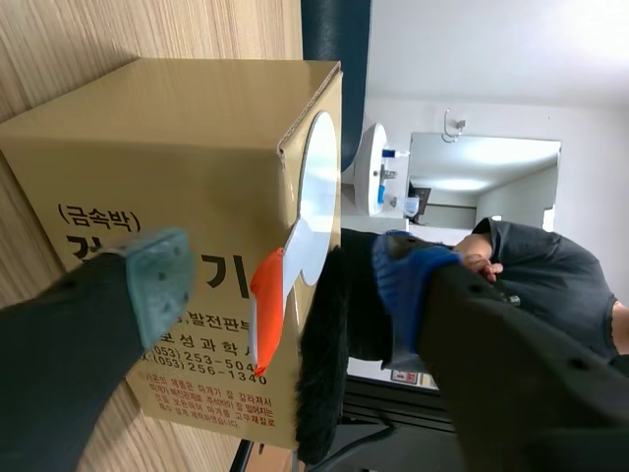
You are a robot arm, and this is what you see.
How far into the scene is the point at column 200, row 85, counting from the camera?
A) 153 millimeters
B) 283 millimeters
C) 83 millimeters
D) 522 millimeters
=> A
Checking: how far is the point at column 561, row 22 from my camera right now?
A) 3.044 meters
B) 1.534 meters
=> B
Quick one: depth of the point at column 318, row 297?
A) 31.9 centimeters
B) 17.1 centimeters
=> B
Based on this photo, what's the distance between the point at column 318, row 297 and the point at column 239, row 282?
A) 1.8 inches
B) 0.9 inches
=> A
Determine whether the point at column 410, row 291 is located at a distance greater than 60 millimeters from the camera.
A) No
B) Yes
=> B
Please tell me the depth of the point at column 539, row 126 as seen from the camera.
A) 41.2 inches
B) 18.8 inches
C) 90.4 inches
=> C
